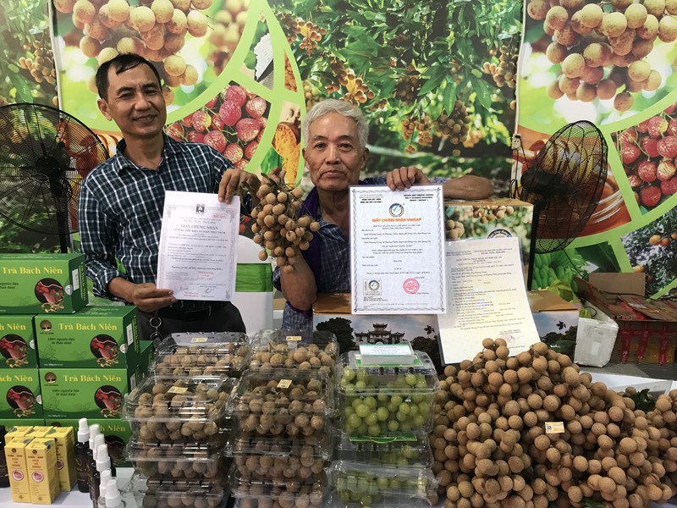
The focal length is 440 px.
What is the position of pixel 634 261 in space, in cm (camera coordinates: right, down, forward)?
(265, 6, 399)

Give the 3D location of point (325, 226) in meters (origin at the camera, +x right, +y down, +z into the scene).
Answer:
(-0.05, -0.11, 1.72)

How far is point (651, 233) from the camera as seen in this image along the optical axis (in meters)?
3.94

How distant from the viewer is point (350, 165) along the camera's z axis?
67.2 inches

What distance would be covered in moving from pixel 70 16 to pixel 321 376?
3.87 m

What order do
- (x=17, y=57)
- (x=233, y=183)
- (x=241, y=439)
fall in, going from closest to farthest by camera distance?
1. (x=241, y=439)
2. (x=233, y=183)
3. (x=17, y=57)

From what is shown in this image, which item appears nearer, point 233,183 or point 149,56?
point 233,183

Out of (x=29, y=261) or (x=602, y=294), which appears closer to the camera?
(x=29, y=261)

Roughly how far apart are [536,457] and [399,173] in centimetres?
90

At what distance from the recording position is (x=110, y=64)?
1968mm

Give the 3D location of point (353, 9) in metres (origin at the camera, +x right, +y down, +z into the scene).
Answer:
(0.12, -1.96, 3.57)

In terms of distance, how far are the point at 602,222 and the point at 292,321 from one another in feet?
11.3

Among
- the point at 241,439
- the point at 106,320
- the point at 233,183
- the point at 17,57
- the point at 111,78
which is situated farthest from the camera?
the point at 17,57

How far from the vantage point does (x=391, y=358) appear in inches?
44.7

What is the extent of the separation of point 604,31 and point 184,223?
383 centimetres

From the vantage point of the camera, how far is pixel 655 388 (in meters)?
1.45

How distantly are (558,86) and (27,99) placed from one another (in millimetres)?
4389

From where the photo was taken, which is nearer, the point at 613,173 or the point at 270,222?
the point at 270,222

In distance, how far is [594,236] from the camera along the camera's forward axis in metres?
3.96

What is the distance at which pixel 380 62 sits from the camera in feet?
12.0

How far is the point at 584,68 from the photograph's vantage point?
3709 mm

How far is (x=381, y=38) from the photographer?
3619 mm

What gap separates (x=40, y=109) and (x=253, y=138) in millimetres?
1599
